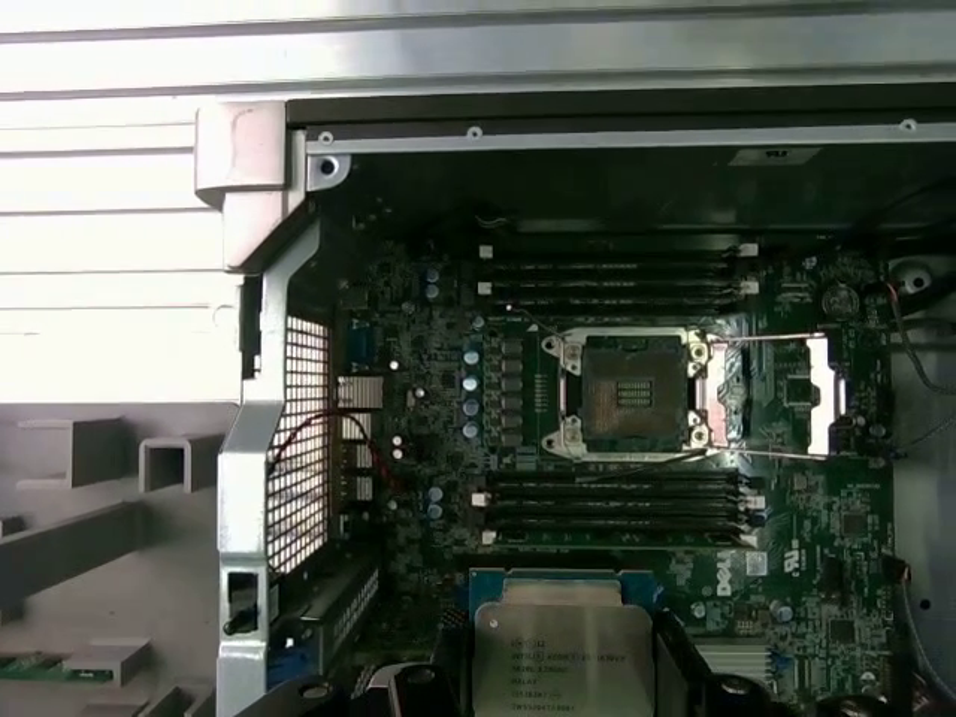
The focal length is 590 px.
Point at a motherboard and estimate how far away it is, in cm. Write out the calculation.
Pixel: (575, 402)
Opposite edges: (343, 454), (891, 476)
Span in pixels = sqrt((891 - 343)**2 + (476 - 454)**2) = 548 px
True span ~ 30.3 cm
Depth = focal length * true span / span in pixels = 590 * 30.3 / 548 = 32.6 cm
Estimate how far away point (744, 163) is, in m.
0.21
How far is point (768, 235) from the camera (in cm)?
32.9
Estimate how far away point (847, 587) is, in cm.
32.3
